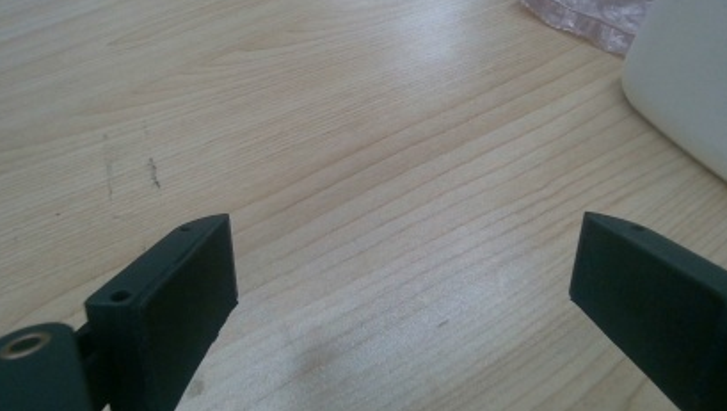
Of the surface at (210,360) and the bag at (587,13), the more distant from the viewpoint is the bag at (587,13).
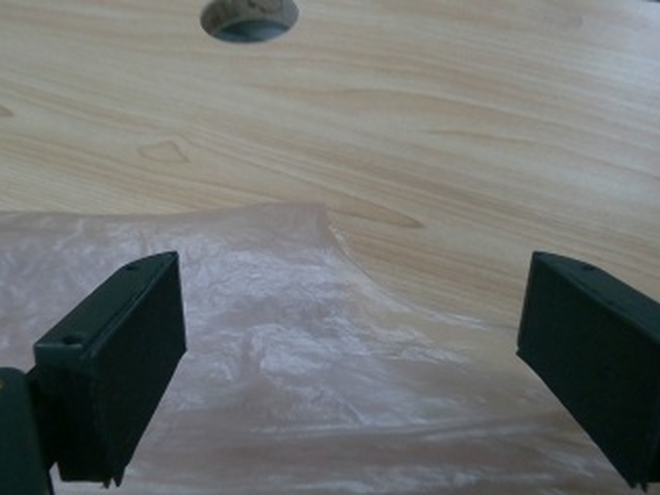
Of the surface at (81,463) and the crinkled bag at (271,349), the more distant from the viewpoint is the crinkled bag at (271,349).
